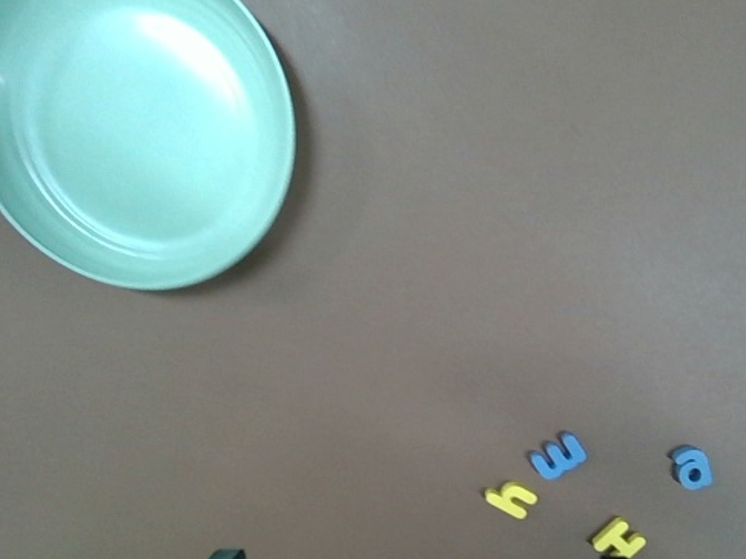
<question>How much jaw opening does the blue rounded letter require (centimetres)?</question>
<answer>2.9</answer>
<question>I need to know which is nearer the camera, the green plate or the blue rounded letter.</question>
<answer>green plate</answer>
